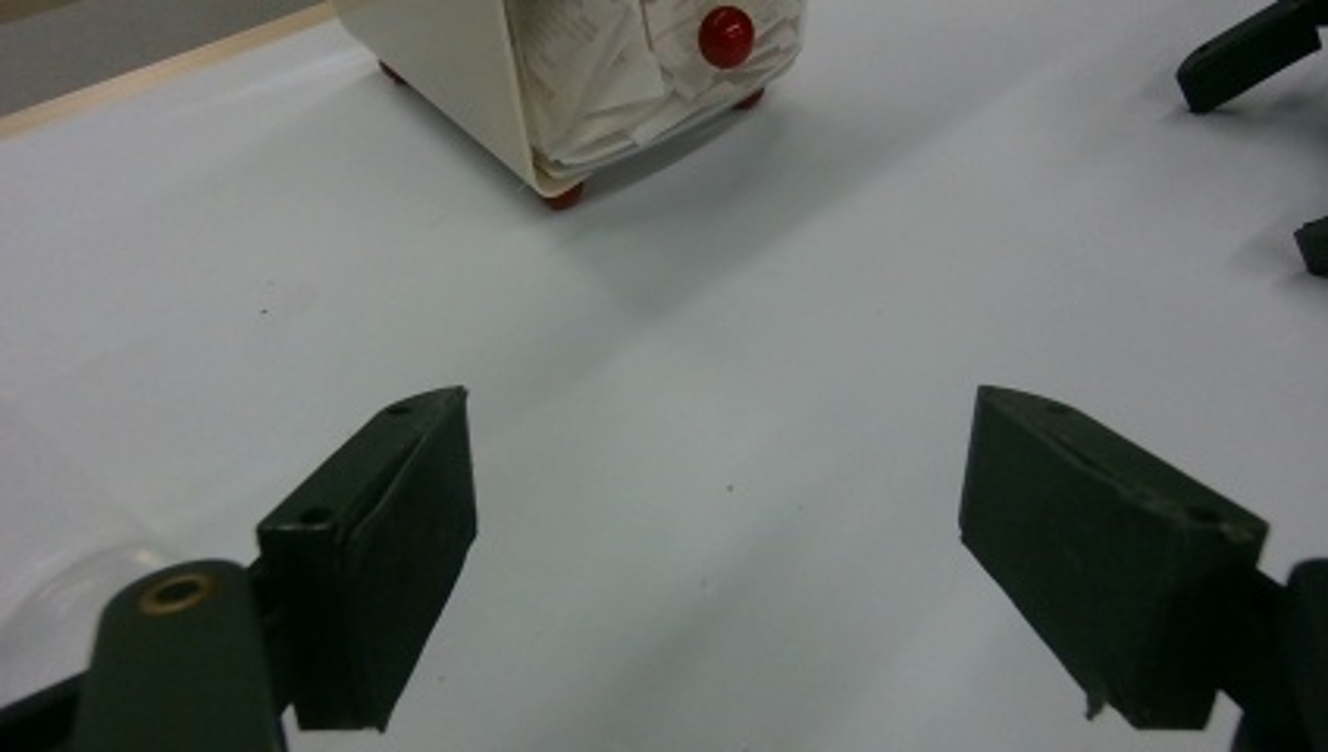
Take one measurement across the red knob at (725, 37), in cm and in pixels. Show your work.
Real size ≈ 1.6 cm
Edges: (700, 37), (753, 37)
Apparent size = 753 − 700 = 53 px
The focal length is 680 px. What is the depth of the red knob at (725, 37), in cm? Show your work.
Depth = focal length × real size / apparent size = 680 × 1.6 / 53 = 20.5 cm
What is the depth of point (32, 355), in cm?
21.5
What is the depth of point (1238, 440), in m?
0.180
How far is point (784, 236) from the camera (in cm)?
23.5
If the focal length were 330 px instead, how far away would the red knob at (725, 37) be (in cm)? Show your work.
Depth = focal length × real size / apparent size = 330 × 1.6 / 53 = 10.0 cm
